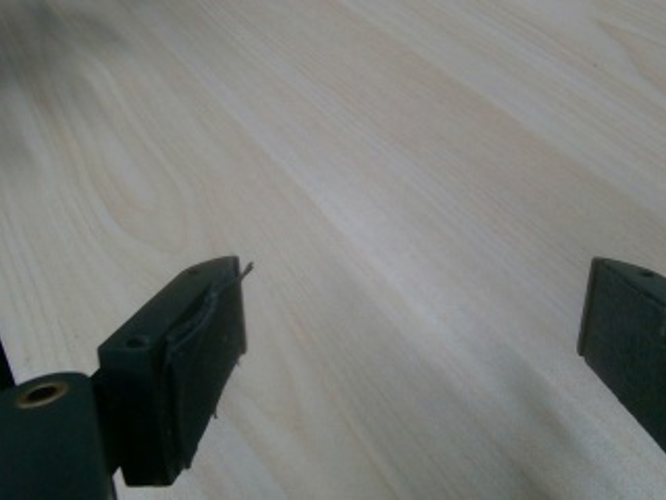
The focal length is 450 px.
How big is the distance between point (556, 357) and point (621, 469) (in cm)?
3.0

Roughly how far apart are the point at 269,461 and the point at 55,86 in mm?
200

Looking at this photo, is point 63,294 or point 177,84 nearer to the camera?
point 63,294

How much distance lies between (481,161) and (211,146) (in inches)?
4.18

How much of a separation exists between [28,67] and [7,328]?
0.142m

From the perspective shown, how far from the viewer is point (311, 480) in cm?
11.8

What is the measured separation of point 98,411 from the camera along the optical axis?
6.6 cm

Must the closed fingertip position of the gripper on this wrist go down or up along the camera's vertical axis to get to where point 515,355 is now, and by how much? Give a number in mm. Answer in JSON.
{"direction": "down", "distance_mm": 23}

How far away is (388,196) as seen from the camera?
159 mm

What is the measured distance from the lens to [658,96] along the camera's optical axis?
0.528ft

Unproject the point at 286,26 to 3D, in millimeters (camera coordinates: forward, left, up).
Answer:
(218, 22, 107)

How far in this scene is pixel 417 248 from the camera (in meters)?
0.147

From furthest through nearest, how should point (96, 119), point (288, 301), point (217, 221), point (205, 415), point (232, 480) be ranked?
point (96, 119) > point (217, 221) > point (288, 301) > point (232, 480) > point (205, 415)

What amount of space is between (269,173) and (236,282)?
9.1 centimetres

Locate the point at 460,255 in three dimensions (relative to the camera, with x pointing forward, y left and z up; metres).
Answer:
(0.143, -0.041, -0.002)

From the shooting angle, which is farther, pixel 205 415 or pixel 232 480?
pixel 232 480

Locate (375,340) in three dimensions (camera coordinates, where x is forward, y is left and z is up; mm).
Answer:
(134, -13, -27)

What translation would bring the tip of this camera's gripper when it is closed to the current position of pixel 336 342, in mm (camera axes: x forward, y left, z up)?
(25, 17, -21)

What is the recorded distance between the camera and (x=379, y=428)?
122 millimetres

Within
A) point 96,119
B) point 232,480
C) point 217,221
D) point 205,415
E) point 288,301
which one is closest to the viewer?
point 205,415

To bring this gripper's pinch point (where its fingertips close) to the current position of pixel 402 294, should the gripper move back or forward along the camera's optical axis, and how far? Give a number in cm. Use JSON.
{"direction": "forward", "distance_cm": 2.8}

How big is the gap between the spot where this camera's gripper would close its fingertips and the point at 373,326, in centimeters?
3.1

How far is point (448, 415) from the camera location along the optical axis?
12.0 cm

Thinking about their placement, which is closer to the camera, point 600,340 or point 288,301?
point 600,340

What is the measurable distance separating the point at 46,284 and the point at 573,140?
0.194m

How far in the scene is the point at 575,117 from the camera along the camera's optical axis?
0.163 m

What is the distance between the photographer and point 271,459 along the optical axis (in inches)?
4.85
